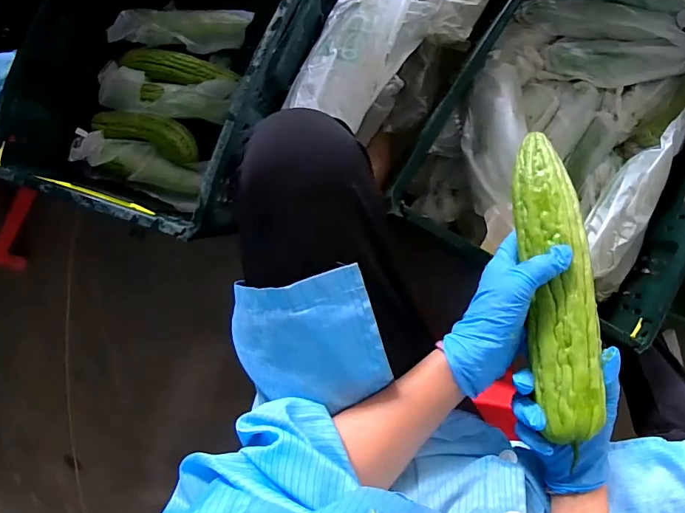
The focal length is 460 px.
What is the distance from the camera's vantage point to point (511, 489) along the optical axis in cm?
32.5

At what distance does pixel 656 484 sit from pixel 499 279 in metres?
0.34

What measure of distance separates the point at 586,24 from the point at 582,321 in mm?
560

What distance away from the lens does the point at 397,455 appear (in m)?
0.34

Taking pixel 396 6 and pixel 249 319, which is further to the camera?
pixel 396 6

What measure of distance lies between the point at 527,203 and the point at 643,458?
350mm

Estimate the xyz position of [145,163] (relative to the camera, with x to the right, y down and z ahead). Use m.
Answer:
(-0.352, -0.165, 0.736)

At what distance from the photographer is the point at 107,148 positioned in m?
0.70

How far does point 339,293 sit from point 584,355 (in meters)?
0.21

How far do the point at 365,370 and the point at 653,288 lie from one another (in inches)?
18.02

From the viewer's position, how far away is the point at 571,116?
62.3 centimetres

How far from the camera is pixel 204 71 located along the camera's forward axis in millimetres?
724

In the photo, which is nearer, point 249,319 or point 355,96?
point 249,319

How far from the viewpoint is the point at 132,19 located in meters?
0.67

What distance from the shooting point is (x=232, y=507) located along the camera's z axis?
0.801 feet

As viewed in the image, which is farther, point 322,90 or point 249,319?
point 322,90

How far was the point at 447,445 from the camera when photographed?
380 mm

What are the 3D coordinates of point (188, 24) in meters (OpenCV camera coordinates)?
(-0.299, -0.410, 0.711)

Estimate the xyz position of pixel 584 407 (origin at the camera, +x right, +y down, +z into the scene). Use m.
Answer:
(0.198, 0.125, 0.324)

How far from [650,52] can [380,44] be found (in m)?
0.43

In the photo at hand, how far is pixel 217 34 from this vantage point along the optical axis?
29.00 inches
